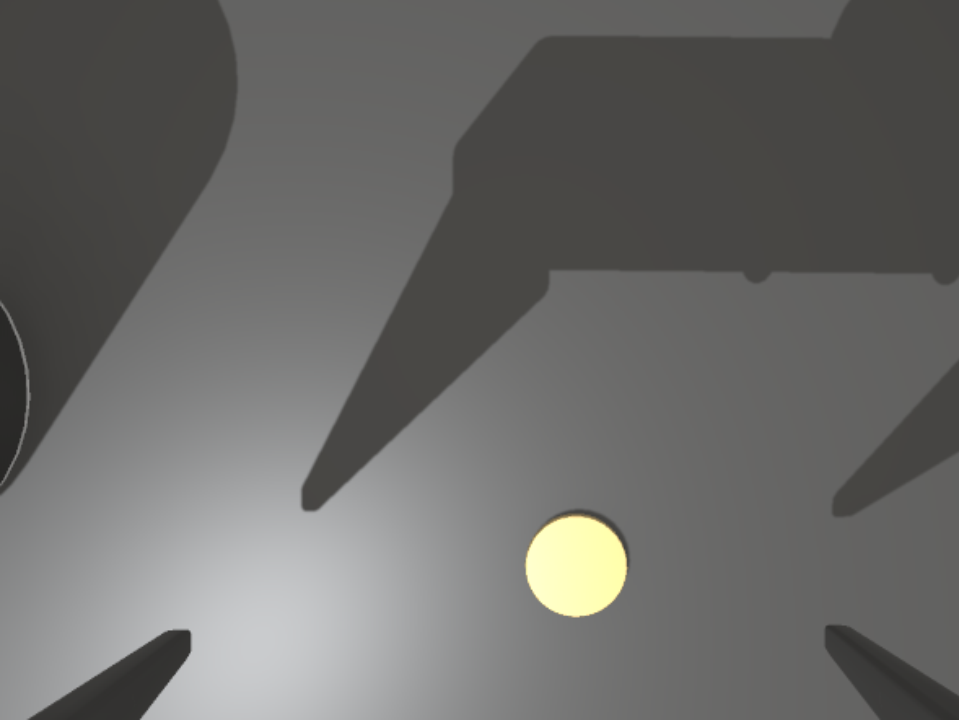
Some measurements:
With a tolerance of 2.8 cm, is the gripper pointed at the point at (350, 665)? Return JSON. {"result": false}
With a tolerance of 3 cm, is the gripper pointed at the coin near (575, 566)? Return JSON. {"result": true}
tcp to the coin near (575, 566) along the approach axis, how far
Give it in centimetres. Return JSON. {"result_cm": 2.9}
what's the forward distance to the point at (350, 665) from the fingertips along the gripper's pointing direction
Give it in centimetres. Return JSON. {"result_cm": 3.2}
